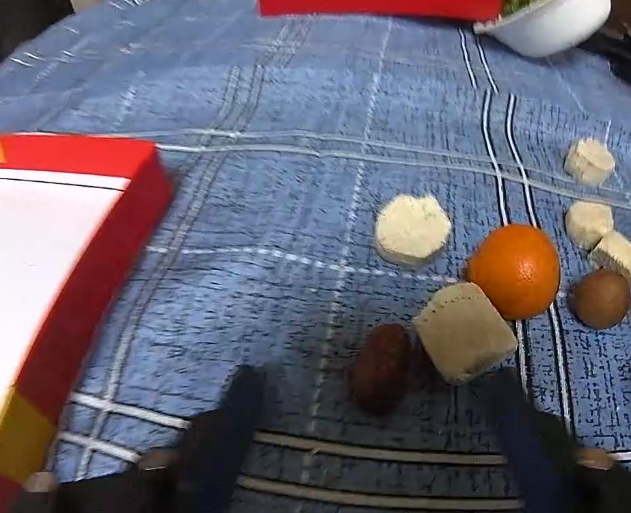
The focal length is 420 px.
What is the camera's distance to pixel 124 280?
15.4 centimetres

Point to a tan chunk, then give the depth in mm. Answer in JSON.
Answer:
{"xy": [463, 332], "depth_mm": 115}

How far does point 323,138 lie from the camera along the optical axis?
0.213 meters

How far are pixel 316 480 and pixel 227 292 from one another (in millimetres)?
73

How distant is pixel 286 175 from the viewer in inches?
7.61

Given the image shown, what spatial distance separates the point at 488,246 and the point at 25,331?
175 millimetres

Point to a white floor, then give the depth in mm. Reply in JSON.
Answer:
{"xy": [23, 260], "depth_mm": 157}

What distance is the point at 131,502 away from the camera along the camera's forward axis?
0.064 meters

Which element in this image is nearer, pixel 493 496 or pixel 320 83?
pixel 493 496

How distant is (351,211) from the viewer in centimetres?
17.7

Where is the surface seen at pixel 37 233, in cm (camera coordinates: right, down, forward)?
(-13.2, -1.1, 16.7)

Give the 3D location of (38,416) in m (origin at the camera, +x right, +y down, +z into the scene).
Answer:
(-0.088, 0.048, 0.104)

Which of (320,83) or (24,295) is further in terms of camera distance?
(320,83)

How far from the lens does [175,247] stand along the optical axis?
165mm

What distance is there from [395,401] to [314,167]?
0.118 metres

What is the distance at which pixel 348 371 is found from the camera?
13.0 cm

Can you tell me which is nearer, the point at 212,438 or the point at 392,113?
the point at 212,438

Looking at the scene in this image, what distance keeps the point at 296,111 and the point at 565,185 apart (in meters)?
0.155

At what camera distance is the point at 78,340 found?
127 mm
